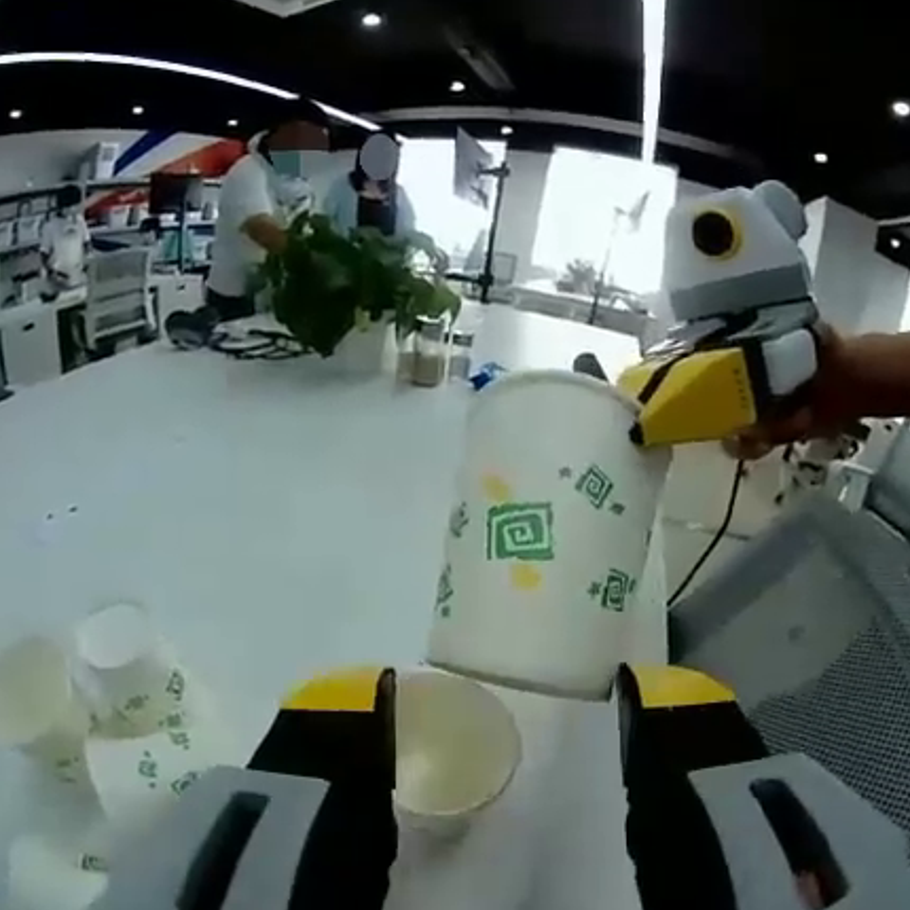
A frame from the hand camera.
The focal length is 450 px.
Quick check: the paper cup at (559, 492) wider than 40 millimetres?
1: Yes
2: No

1

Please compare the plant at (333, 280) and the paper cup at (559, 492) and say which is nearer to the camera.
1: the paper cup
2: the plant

1

